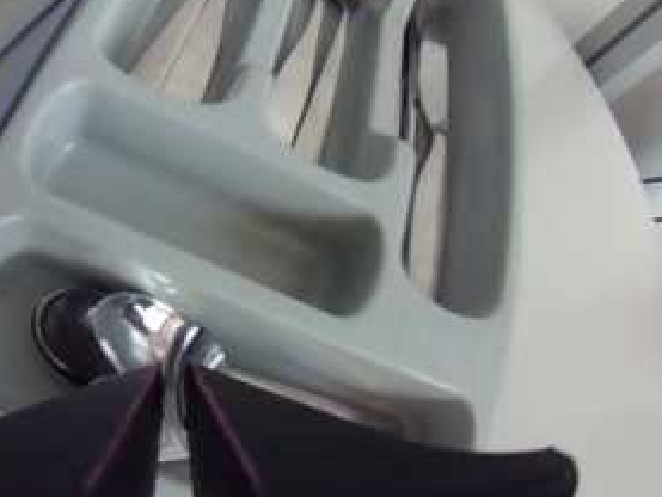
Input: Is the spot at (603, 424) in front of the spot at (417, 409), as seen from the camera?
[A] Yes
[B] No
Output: B
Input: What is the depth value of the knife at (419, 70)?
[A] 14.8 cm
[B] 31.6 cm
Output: B
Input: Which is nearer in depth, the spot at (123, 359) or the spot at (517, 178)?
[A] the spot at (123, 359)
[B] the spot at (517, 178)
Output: A
